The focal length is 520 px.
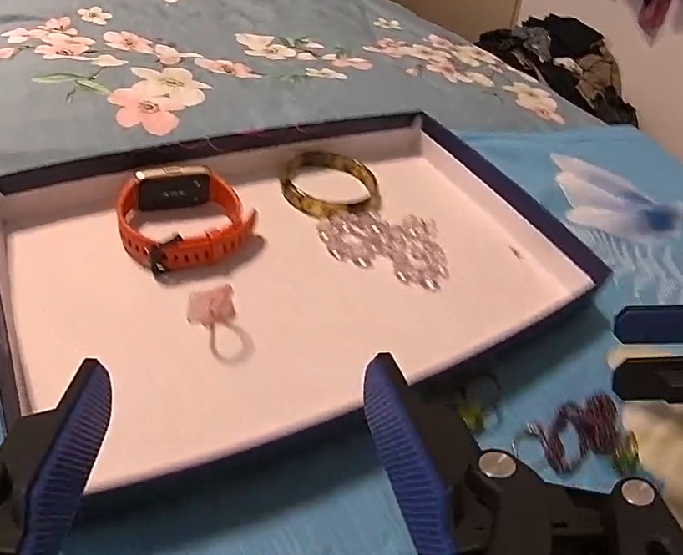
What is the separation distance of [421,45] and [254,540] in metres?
0.94

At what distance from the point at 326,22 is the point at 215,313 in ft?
2.89

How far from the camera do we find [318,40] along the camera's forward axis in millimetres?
852

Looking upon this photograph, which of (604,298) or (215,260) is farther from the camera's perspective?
(604,298)

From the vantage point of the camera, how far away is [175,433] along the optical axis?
0.18 m

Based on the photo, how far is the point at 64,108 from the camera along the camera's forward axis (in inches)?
16.64

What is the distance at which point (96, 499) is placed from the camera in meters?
0.13

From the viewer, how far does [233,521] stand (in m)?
0.16

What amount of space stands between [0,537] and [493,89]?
2.855 ft

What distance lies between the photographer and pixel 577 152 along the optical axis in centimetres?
45.5

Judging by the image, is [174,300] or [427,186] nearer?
[174,300]

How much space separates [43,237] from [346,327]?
0.540 feet

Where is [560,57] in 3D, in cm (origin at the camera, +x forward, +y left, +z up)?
(151.1, -77.2, 70.5)

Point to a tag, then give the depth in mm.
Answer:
[219, 323], 227 mm

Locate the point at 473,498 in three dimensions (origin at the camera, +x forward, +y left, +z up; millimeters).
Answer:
(79, -23, -37)

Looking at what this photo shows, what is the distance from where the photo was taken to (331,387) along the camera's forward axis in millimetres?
216

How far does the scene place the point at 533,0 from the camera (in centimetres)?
174.5

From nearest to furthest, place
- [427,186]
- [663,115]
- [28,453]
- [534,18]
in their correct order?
[28,453] < [427,186] < [663,115] < [534,18]

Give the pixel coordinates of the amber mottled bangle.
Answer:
(329, 194)
